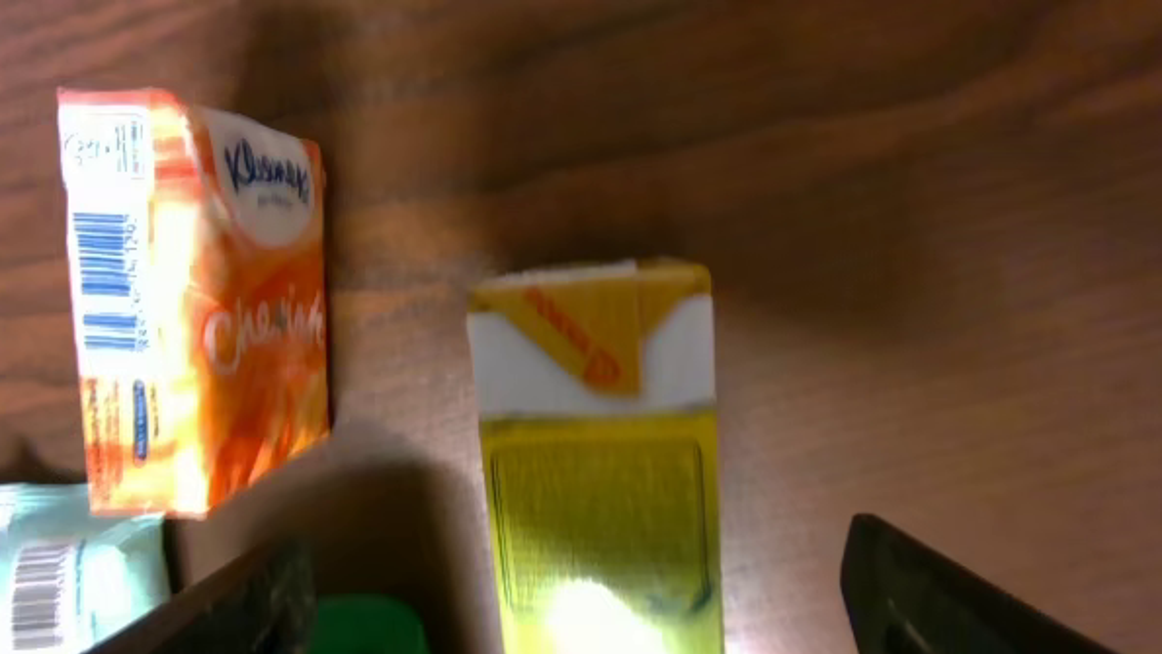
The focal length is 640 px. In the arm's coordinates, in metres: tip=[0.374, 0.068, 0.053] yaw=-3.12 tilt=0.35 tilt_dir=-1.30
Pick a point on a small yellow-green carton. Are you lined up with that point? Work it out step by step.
Small yellow-green carton: pixel (598, 487)
Spot straight below the gripper: (564, 560)
Error right in the picture: about 0.005 m
Error up in the picture: about 0.013 m
Picture right, in the arm's axes = (cos(yaw), sin(yaw)) = (cos(-3.12), sin(-3.12)) = (-1.000, -0.022)
Picture up, in the arm's axes = (-sin(yaw), cos(yaw)) = (0.022, -1.000)
Move = error right * picture right + error up * picture up = 0.005 * (-1.000, -0.022) + 0.013 * (0.022, -1.000) = (-0.005, -0.013) m
New position = tip + move = (0.374, 0.068) + (-0.005, -0.013) = (0.369, 0.055) m
Distance to move = sqrt((-0.005)^2 + (-0.013)^2) = 0.014 m
Lined up (within 0.02 m)? 0.014 < 0.02, so yes
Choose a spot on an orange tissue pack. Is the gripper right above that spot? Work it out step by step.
Orange tissue pack: pixel (198, 293)
Spot straight below the gripper: (564, 560)
Error right in the picture: about -0.065 m
Error up in the picture: about 0.042 m
Picture right, in the arm's axes = (cos(yaw), sin(yaw)) = (cos(-3.12), sin(-3.12)) = (-1.000, -0.022)
Picture up, in the arm's axes = (-sin(yaw), cos(yaw)) = (0.022, -1.000)
Move = error right * picture right + error up * picture up = -0.065 * (-1.000, -0.022) + 0.042 * (0.022, -1.000) = (0.066, -0.041) m
New position = tip + move = (0.374, 0.068) + (0.066, -0.041) = (0.440, 0.027) m
Distance to move = sqrt(0.066^2 + (-0.041)^2) = 0.078 m
Lined up (within 0.02 m)? 0.078 >= 0.02, so no
